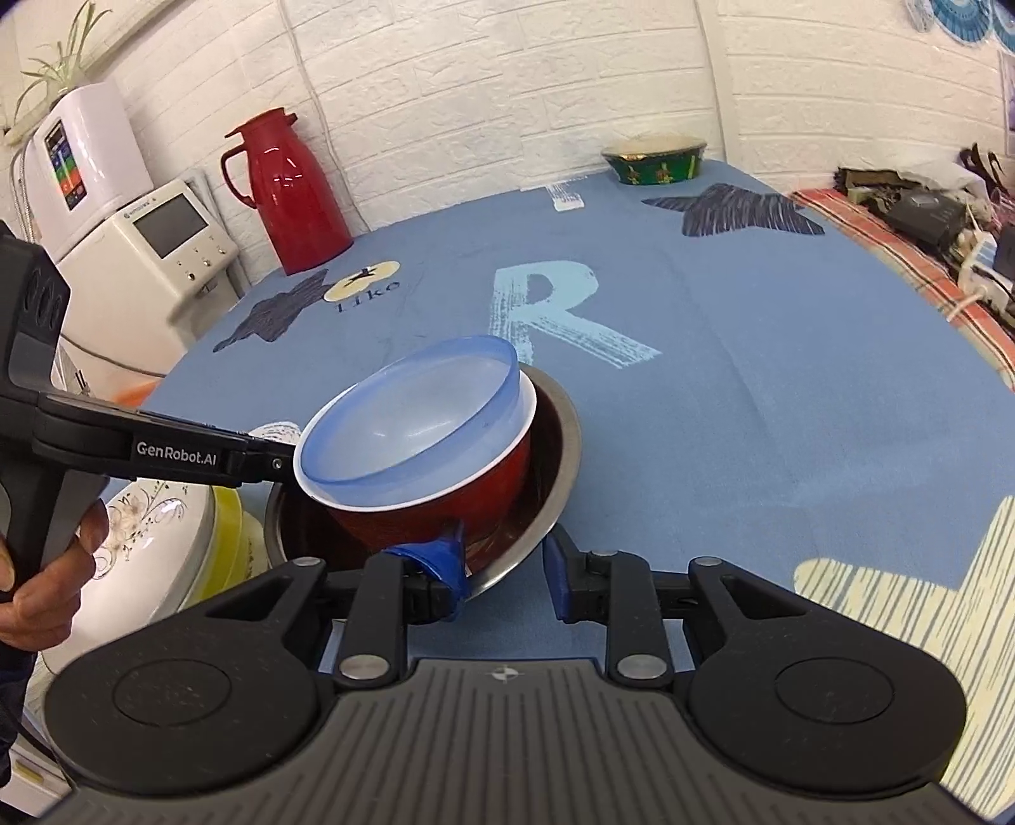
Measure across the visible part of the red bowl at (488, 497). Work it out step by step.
Real span ≈ 5.9 cm
Edges: (359, 540), (524, 477)
Apparent span = √((524 - 359)² + (540 - 477)²) = 177 px
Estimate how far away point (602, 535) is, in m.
0.205
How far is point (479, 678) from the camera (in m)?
0.055
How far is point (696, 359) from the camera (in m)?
0.280
